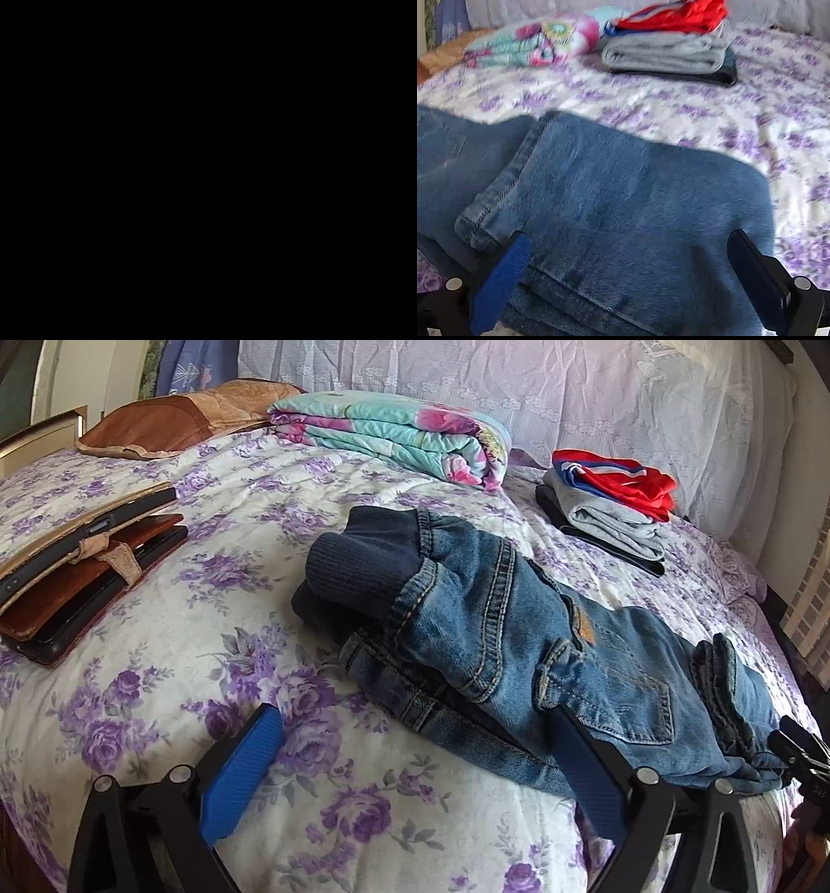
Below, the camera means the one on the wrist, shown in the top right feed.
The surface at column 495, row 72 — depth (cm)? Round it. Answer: Approximately 52 centimeters.
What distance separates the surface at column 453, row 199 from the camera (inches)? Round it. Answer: Approximately 6 inches.
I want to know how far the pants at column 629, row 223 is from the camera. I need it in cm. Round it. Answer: Approximately 13 centimeters.
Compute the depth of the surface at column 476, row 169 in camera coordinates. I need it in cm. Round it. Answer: Approximately 19 centimeters.
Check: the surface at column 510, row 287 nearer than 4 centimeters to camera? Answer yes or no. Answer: No.
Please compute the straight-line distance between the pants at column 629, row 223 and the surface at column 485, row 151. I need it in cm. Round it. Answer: Approximately 16 centimeters.
